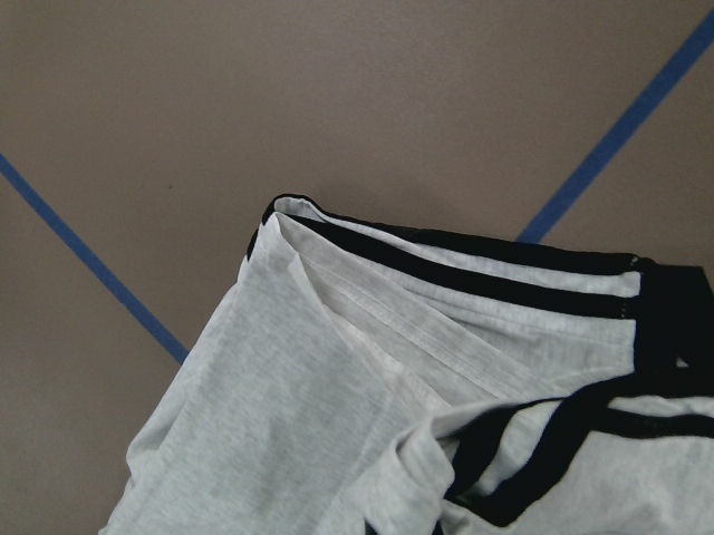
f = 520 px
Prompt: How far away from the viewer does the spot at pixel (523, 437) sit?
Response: From where the picture was taken, the spot at pixel (523, 437) is about 23.3 cm away.

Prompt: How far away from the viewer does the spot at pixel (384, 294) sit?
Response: From where the picture was taken, the spot at pixel (384, 294) is about 26.7 cm away.

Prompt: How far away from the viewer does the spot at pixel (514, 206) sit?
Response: From where the picture was taken, the spot at pixel (514, 206) is about 26.1 cm away.

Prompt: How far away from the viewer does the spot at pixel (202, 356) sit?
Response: From where the picture was taken, the spot at pixel (202, 356) is about 29.0 cm away.

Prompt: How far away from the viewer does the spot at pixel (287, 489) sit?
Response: From where the picture was taken, the spot at pixel (287, 489) is about 28.6 cm away.

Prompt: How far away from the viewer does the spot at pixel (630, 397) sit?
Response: From where the picture was taken, the spot at pixel (630, 397) is about 23.9 cm away.

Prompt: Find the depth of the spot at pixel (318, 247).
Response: The spot at pixel (318, 247) has a depth from the camera of 26.5 cm.

